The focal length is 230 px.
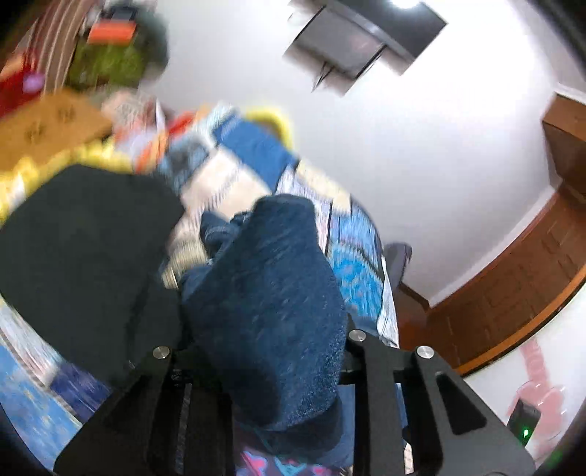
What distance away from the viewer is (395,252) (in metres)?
1.440

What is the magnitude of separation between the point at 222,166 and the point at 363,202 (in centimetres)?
116.9

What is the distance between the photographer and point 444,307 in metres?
1.707

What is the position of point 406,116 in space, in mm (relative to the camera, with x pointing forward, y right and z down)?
(1050, 650, -687)

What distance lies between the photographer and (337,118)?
113.1 centimetres

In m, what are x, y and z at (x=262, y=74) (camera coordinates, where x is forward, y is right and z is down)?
(1.015, -0.176, -0.903)

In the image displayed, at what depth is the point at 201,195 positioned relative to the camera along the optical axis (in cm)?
39.9

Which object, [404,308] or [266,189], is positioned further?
[404,308]

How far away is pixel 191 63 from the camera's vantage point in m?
0.963

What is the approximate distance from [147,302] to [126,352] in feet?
0.212

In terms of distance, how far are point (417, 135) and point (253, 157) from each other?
3.641 feet

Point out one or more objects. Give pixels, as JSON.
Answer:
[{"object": "screen", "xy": [363, 40]}, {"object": "jeans", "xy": [271, 293]}, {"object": "black garment", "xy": [84, 249]}]

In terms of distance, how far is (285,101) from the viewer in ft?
3.623

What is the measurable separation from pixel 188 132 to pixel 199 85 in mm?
1038

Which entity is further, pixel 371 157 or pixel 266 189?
pixel 371 157

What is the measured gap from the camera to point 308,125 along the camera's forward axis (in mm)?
1180

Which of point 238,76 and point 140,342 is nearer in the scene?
point 140,342

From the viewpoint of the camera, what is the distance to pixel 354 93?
3.369ft
